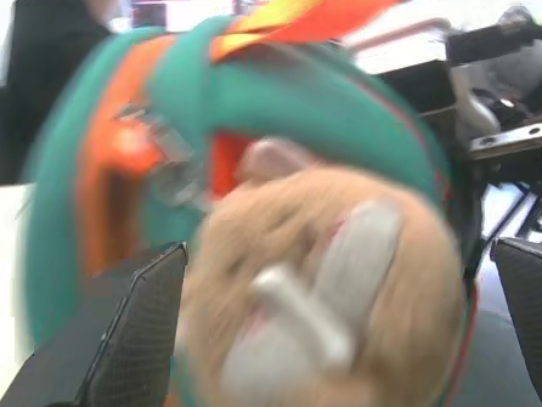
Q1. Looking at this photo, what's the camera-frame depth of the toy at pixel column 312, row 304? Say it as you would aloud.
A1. Nine centimetres

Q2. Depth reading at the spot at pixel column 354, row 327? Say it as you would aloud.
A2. Nine centimetres

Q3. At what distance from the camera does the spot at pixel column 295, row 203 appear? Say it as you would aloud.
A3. Ten centimetres

